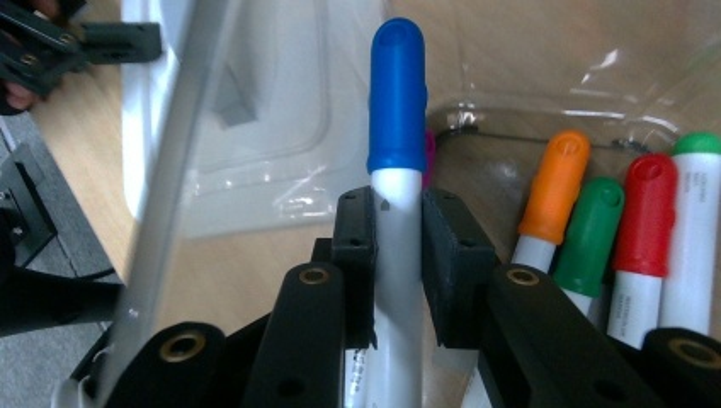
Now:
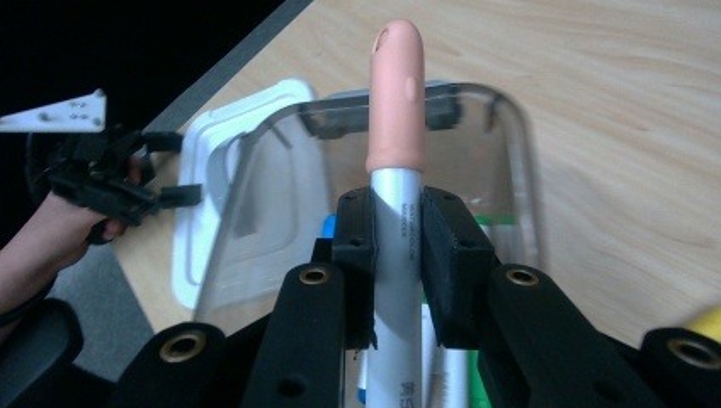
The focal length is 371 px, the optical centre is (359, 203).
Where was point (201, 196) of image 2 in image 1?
[162, 45]
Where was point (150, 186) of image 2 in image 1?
[77, 20]
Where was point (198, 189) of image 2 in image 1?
[155, 33]
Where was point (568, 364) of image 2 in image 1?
on the gripper
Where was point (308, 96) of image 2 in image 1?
out of view
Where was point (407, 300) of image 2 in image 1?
moved
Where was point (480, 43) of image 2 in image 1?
out of view
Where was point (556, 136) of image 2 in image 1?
out of view
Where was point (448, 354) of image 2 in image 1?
hidden
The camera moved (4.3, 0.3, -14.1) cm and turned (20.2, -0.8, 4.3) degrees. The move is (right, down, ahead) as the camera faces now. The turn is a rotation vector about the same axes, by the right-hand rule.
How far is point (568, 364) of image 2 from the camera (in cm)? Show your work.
Same point in image 1: it moves with the camera, so can't triangulate
Depth by eye ≈ 5.1 cm
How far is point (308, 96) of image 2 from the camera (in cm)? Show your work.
Same point in image 1: out of view, so can't triangulate
Depth by eye ≈ 40.6 cm
